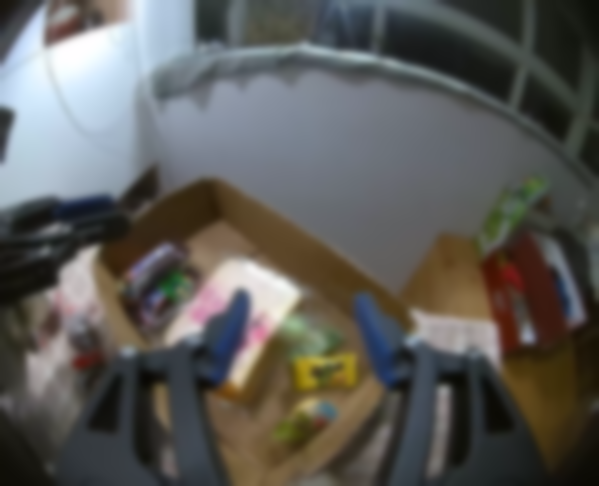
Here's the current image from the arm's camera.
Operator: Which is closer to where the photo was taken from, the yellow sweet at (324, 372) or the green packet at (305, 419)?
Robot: Should be the green packet.
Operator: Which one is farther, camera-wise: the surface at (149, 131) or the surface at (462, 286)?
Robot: The surface at (149, 131) sits farther back.
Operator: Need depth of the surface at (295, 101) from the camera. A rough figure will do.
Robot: I'd estimate 463 millimetres.
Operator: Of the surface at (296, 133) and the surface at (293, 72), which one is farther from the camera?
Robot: The more distant is the surface at (296, 133).
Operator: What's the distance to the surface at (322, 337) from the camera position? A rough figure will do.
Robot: It's roughly 177 millimetres from the lens.
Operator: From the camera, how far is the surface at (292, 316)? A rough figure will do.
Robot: Close to 169 millimetres.
